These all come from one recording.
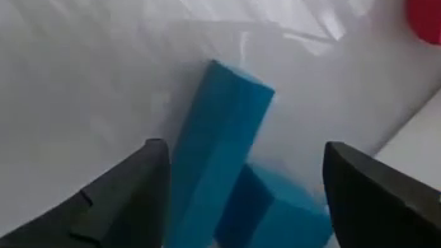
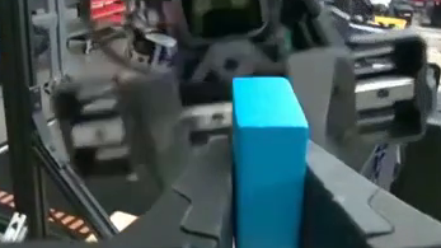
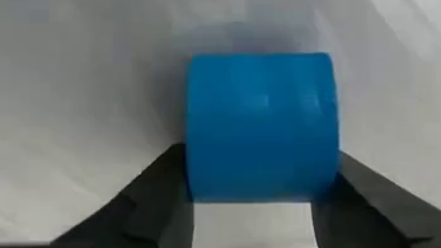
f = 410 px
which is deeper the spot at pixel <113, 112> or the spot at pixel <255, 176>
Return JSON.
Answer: {"estimate": "spot at pixel <113, 112>"}
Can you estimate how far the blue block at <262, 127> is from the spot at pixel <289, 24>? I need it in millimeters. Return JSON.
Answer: {"estimate_mm": 28}
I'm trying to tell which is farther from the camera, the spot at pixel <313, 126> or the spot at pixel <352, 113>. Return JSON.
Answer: {"estimate": "spot at pixel <352, 113>"}
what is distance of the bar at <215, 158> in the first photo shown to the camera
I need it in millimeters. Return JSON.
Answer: {"estimate_mm": 134}
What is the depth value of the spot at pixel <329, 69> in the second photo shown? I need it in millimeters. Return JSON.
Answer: {"estimate_mm": 181}
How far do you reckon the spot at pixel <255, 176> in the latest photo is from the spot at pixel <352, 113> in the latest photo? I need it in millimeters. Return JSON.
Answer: {"estimate_mm": 46}
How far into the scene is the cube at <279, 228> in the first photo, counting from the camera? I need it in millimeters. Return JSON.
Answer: {"estimate_mm": 146}
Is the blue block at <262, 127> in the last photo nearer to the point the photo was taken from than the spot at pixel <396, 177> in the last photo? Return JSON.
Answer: {"estimate": true}
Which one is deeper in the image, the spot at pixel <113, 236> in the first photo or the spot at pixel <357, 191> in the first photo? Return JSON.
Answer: {"estimate": "spot at pixel <357, 191> in the first photo"}
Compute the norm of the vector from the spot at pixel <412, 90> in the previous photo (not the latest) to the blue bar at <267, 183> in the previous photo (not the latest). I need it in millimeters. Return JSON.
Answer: {"estimate_mm": 150}
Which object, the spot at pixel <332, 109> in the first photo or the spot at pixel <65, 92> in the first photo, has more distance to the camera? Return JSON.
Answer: {"estimate": "spot at pixel <332, 109> in the first photo"}
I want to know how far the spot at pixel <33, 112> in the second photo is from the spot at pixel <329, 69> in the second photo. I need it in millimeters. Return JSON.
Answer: {"estimate_mm": 425}
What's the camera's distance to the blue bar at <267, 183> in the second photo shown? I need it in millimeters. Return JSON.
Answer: {"estimate_mm": 85}
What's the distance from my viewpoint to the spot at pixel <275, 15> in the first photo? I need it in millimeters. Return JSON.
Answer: {"estimate_mm": 154}
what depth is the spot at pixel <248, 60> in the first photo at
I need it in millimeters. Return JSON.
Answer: {"estimate_mm": 157}
